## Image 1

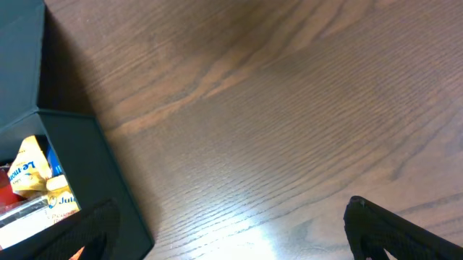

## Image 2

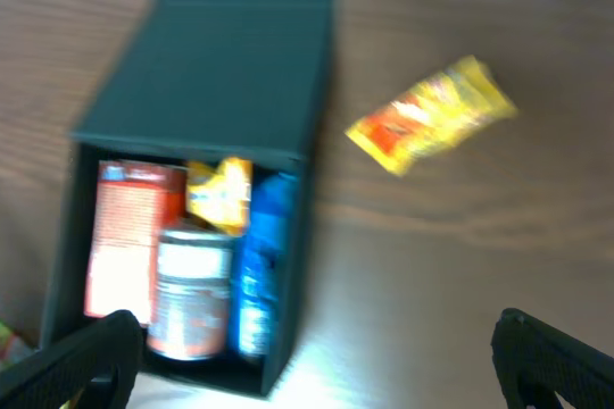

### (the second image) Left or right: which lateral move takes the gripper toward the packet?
right

